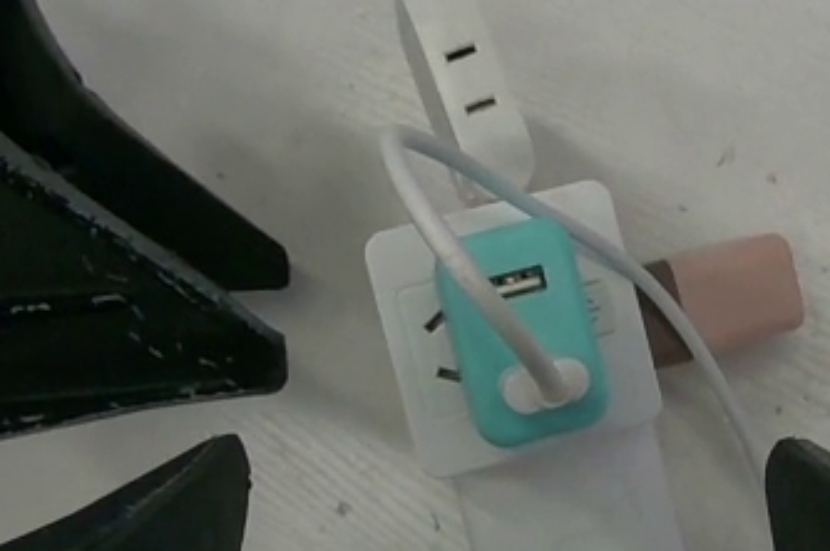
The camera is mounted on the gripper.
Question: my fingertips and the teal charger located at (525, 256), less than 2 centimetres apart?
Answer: no

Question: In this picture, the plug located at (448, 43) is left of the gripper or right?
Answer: left

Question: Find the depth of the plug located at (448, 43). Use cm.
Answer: 22.2

